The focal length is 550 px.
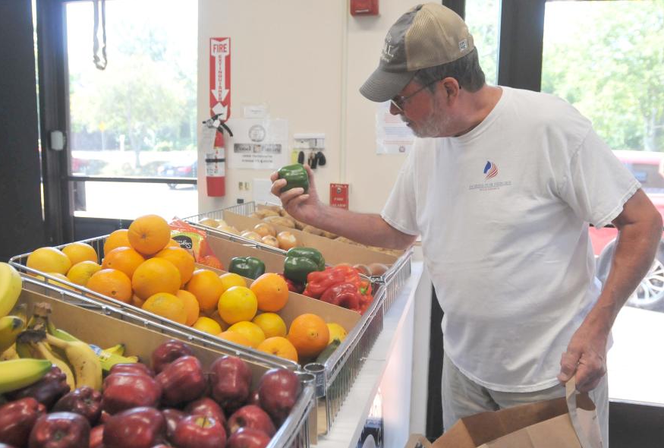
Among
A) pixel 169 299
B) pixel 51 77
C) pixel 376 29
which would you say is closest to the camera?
pixel 169 299

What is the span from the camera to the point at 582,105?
268 cm

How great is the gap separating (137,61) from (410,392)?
8.46ft

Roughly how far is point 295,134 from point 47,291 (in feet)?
5.93

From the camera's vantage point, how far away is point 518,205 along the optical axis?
1.44 metres

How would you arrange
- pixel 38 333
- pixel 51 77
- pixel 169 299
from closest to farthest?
pixel 38 333
pixel 169 299
pixel 51 77

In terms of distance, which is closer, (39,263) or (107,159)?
(39,263)

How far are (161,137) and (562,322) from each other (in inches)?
107

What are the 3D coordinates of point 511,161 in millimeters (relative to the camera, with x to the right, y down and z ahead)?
(470, -164, 1442)

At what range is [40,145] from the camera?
3.48m

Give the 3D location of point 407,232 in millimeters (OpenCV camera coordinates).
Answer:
(256, 29, 1852)

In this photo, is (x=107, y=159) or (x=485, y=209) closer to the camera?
(x=485, y=209)

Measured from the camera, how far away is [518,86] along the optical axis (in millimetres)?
2712

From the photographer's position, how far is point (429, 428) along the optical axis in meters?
2.98

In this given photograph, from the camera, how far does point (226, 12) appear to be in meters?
2.91

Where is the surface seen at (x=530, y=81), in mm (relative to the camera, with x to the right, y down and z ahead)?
(972, -699, 2695)

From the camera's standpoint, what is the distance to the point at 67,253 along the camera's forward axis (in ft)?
5.11

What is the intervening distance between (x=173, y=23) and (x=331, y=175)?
1.44 metres

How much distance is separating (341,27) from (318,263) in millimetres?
1479

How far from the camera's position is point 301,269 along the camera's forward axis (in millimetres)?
1735

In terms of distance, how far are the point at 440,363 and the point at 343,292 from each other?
1.51 meters

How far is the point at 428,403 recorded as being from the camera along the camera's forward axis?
296cm

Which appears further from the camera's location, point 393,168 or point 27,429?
point 393,168
